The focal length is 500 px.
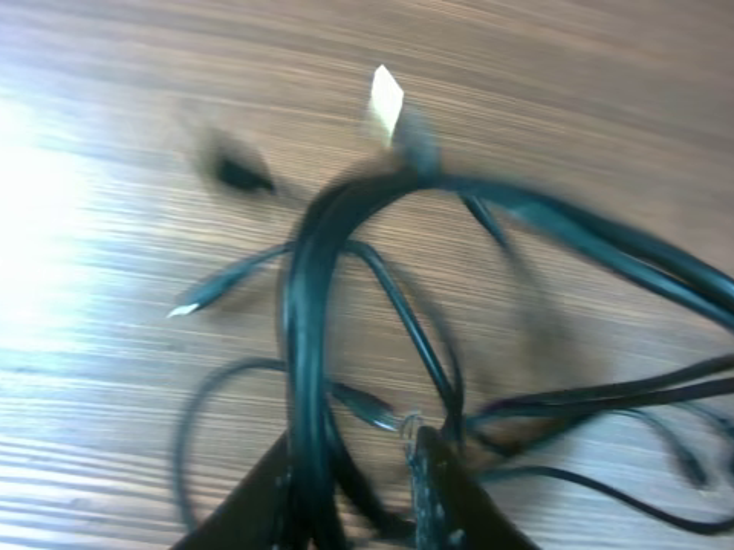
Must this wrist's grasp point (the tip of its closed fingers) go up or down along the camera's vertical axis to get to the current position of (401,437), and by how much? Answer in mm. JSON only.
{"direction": "down", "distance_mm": 68}

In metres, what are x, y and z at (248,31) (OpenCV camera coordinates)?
(-0.080, -0.165, 0.336)

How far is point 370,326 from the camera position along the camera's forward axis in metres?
0.317

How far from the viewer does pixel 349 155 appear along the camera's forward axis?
334 millimetres

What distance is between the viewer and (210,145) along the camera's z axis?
0.318m

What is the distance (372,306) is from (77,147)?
0.680 feet

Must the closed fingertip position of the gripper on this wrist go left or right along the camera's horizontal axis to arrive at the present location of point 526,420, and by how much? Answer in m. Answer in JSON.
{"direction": "right", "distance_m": 0.106}

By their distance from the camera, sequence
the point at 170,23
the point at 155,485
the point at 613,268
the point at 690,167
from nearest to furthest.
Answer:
the point at 155,485
the point at 170,23
the point at 613,268
the point at 690,167

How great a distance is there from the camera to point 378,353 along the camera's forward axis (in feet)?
1.034

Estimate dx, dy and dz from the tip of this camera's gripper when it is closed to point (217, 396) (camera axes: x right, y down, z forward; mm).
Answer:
(-88, 38, 199)

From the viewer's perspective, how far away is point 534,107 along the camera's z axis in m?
0.365

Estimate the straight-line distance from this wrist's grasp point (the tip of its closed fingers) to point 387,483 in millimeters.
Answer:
229

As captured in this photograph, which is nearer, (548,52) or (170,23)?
(170,23)

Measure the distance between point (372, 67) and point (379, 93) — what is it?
0.020 m

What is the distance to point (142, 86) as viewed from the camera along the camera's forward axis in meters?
0.317

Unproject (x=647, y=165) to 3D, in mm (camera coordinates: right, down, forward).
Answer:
(214, -83, 374)

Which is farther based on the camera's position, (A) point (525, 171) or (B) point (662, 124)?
(B) point (662, 124)

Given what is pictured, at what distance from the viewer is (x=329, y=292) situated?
0.316 meters

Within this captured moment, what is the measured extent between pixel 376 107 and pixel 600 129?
172mm

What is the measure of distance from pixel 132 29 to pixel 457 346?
0.297m

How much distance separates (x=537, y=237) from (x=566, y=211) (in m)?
0.031

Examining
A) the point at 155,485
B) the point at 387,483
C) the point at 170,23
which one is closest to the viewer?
the point at 155,485

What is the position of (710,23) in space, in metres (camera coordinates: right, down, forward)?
(0.286, -0.210, 0.408)

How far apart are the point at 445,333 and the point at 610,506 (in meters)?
0.160

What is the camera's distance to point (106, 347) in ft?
0.945

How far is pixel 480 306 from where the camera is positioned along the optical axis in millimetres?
332

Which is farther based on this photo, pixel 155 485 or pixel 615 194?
pixel 615 194
